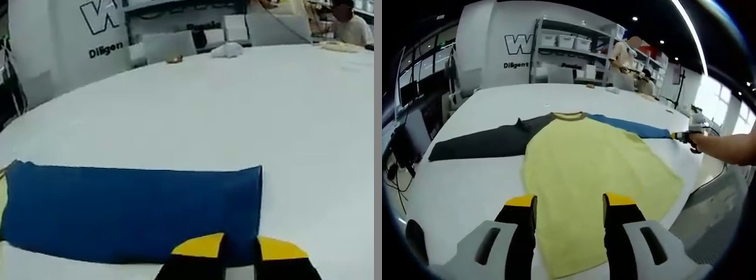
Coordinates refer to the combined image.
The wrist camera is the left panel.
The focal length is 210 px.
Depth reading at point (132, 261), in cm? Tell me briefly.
12.5 cm or so.
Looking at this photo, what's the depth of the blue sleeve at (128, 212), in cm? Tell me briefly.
Depth: 16.5 cm.
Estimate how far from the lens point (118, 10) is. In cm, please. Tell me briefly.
Looks like 207.8 cm.
